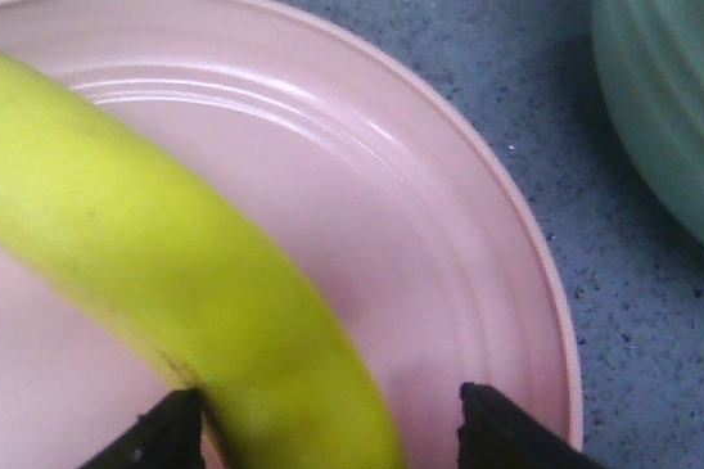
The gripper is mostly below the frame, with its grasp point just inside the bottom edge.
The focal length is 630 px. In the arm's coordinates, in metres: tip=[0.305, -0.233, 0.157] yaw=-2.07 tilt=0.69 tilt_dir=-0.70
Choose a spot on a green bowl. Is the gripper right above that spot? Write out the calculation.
Green bowl: at (668, 54)
Spot straight below the gripper: (326, 463)
Error right in the image ≈ 0.067 m
Error up in the image ≈ 0.084 m
Image right, in the arm's axes = (cos(yaw), sin(yaw)) = (cos(-2.07), sin(-2.07)) = (-0.479, -0.878)
Image up, in the arm's axes = (-sin(yaw), cos(yaw)) = (0.878, -0.479)
Move = error right × image right + error up × image up = 0.067 × (-0.479, -0.878) + 0.084 × (0.878, -0.479) = (0.042, -0.099) m
New position = tip + move = (0.305, -0.233) + (0.042, -0.099) = (0.347, -0.332) m
Length of the move = √(0.042² + (-0.099)²) = 0.108 m
Lined up (within 0.02 m)? 0.108 ≥ 0.02, so no
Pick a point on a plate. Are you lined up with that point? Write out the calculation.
Plate: at (320, 135)
Spot straight below the gripper: (326, 463)
Error right in the image ≈ 0.003 m
Error up in the image ≈ 0.093 m
Image right, in the arm's axes = (cos(yaw), sin(yaw)) = (cos(-2.07), sin(-2.07)) = (-0.479, -0.878)
Image up, in the arm's axes = (-sin(yaw), cos(yaw)) = (0.878, -0.479)
Move = error right × image right + error up × image up = 0.003 × (-0.479, -0.878) + 0.093 × (0.878, -0.479) = (0.080, -0.047) m
New position = tip + move = (0.305, -0.233) + (0.080, -0.047) = (0.385, -0.280) m
Length of the move = √(0.080² + (-0.047)²) = 0.093 m
Lined up (within 0.02 m)? 0.093 ≥ 0.02, so no
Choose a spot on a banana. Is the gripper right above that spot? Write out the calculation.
Banana: at (86, 199)
Spot straight below the gripper: (326, 463)
Error right in the image ≈ -0.049 m
Error up in the image ≈ 0.047 m
Image right, in the arm's axes = (cos(yaw), sin(yaw)) = (cos(-2.07), sin(-2.07)) = (-0.479, -0.878)
Image up, in the arm's axes = (-sin(yaw), cos(yaw)) = (0.878, -0.479)
Move = error right × image right + error up × image up = -0.049 × (-0.479, -0.878) + 0.047 × (0.878, -0.479) = (0.065, 0.021) m
New position = tip + move = (0.305, -0.233) + (0.065, 0.021) = (0.370, -0.212) m
Length of the move = √(0.065² + 0.021²) = 0.068 m
Lined up (within 0.02 m)? 0.068 ≥ 0.02, so no
